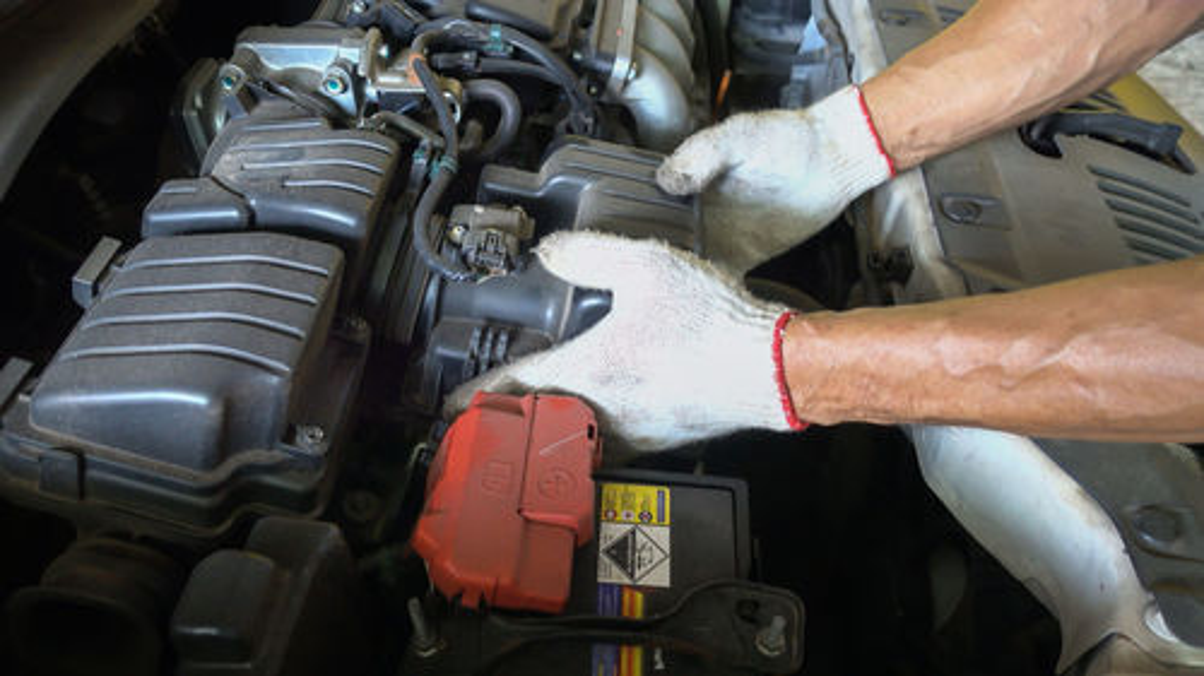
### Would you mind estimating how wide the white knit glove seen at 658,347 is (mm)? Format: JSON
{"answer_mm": 116}

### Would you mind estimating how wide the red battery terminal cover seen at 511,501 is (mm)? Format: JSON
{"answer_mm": 90}

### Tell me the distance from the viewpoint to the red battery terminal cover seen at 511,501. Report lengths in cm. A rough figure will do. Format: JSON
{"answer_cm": 51}

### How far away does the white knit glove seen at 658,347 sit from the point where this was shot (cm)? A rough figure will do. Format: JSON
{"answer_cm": 55}

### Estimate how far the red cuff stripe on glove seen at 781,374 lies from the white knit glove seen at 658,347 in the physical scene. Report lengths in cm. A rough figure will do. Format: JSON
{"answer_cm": 7}

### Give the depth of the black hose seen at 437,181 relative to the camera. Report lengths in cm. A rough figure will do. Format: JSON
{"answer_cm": 60}

